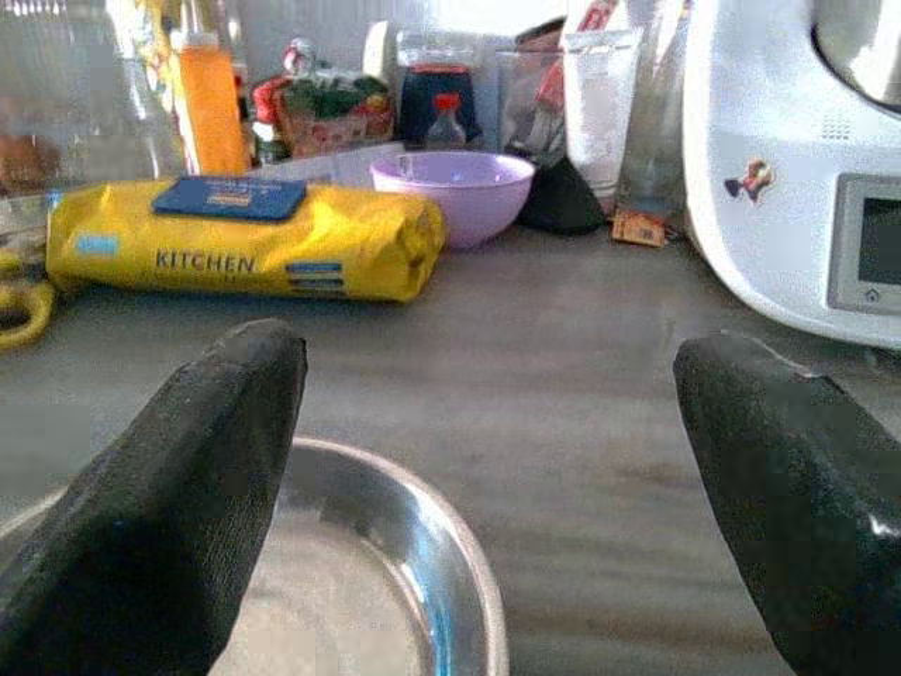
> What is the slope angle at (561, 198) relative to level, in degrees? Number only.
58
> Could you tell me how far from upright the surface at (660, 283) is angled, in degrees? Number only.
90
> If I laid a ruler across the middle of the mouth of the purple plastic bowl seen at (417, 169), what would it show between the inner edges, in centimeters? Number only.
13.3
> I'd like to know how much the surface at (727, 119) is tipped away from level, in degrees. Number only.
44
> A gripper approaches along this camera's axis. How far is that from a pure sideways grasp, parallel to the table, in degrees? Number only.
29
